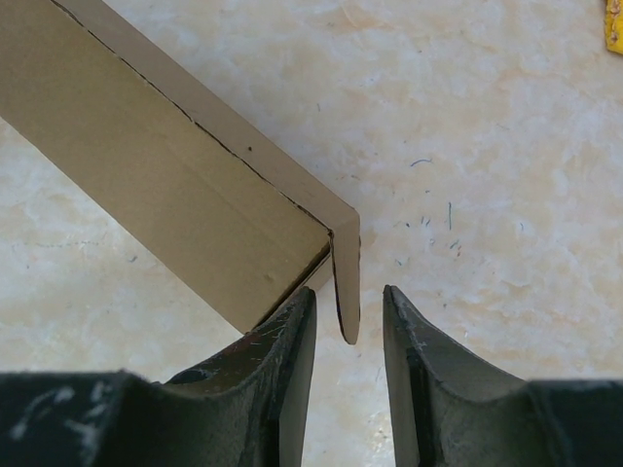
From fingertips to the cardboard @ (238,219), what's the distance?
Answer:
roughly 2.4 in
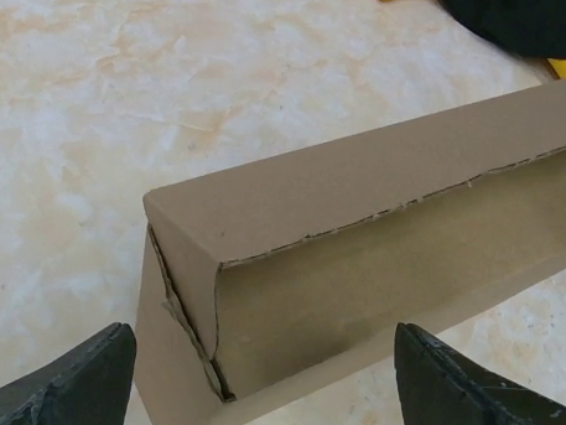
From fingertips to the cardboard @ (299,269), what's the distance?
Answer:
roughly 1.2 in
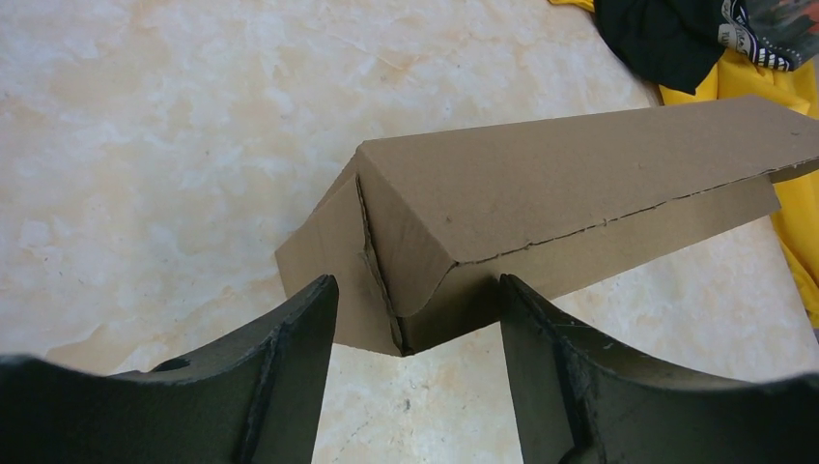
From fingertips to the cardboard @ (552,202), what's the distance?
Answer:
roughly 2.2 in
